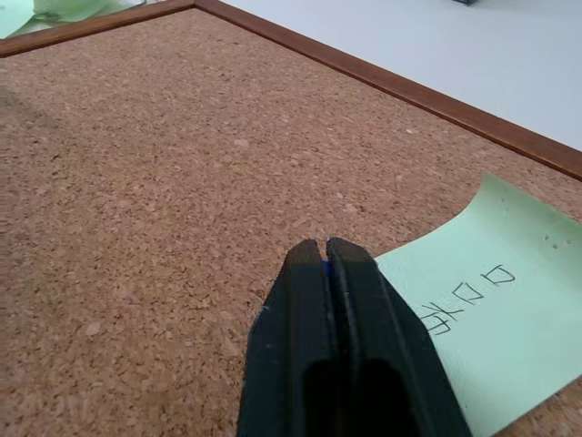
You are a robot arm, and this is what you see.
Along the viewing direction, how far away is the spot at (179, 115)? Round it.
Around 16 cm.
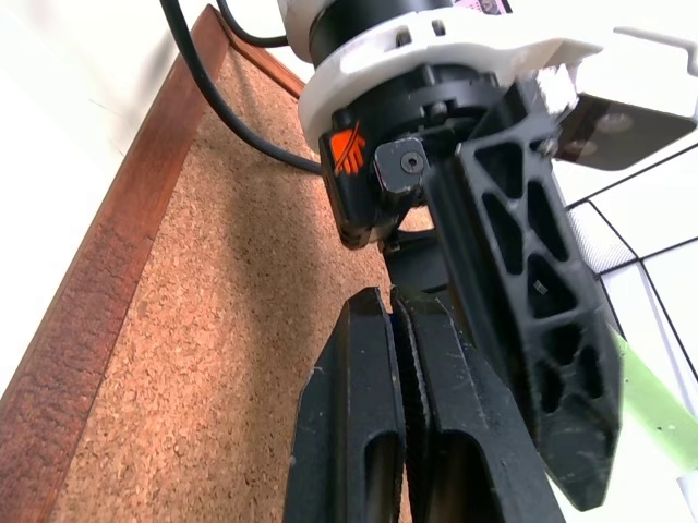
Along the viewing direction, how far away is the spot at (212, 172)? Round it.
Around 17 cm.
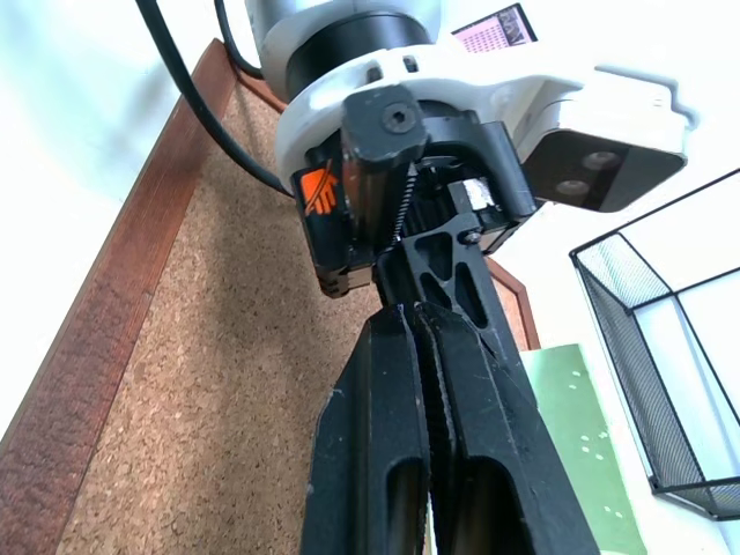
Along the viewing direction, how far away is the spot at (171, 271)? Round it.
Around 14 cm.
